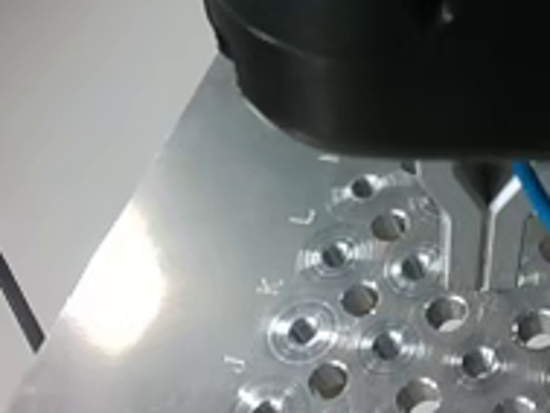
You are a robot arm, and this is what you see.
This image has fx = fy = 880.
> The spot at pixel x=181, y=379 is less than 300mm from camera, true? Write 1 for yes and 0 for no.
1
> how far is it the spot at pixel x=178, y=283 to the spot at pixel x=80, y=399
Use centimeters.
3.3cm.
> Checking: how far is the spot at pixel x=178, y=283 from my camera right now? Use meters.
0.213m.
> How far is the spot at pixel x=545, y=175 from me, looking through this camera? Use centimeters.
19.5cm.
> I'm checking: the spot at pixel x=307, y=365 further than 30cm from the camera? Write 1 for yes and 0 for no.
0
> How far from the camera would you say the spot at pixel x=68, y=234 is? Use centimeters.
109.5cm.
